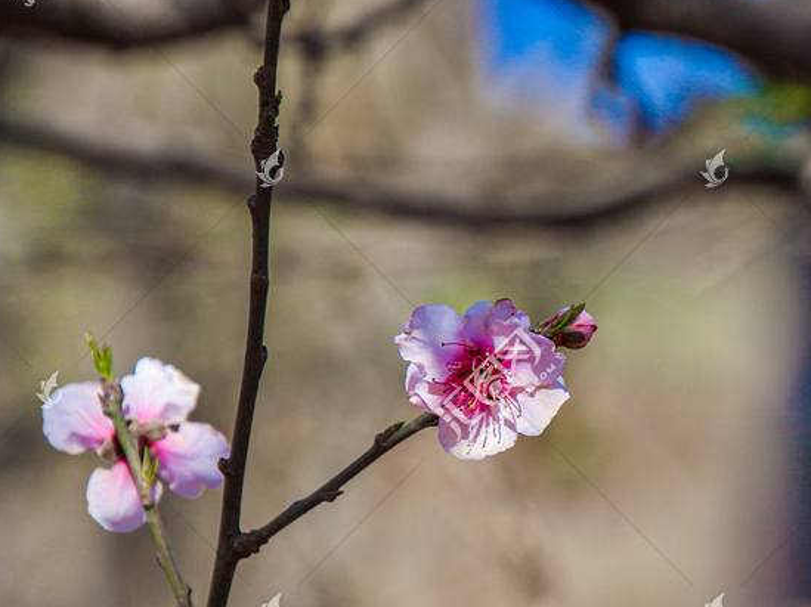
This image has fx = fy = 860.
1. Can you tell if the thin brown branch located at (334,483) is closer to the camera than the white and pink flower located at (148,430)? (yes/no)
Yes.
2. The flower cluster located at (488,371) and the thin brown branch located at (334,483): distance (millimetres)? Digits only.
40
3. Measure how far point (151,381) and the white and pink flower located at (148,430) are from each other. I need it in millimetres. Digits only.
12
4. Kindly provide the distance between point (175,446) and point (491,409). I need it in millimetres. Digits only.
74
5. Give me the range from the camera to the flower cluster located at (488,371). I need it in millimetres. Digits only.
177
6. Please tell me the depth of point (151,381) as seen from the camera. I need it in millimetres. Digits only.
199
